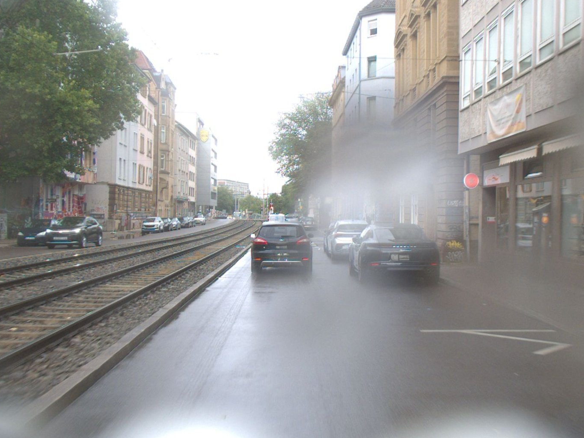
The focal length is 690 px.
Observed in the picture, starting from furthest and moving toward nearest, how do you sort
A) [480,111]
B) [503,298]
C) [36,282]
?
1. [480,111]
2. [36,282]
3. [503,298]

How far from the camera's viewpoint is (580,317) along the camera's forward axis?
10.4 m

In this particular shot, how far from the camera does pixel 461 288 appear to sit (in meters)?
15.3

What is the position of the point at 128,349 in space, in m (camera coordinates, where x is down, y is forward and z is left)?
(1.41, 7.85, 1.85)

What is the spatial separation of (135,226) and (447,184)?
56.7 meters

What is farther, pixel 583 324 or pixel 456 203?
pixel 456 203

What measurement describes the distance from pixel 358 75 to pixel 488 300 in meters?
47.5

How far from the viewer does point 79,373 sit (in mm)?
6397

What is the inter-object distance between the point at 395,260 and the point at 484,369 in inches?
358

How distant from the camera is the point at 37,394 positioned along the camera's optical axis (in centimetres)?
578

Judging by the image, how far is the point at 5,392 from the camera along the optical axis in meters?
6.11

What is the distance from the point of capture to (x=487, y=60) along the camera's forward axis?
2023cm

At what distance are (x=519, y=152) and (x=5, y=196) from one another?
4561 centimetres

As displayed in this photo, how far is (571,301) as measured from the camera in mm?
11969

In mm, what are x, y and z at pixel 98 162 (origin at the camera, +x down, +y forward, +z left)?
(-5361, 69131, 19147)

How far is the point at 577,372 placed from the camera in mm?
6944

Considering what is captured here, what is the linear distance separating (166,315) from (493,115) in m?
12.5

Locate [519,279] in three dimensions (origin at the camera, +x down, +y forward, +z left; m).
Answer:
(1.36, 16.26, -5.38)

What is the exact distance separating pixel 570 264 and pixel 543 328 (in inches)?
263

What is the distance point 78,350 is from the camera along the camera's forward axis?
25.9 feet

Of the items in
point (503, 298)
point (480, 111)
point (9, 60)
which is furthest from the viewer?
point (9, 60)

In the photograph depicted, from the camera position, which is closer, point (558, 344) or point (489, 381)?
point (489, 381)
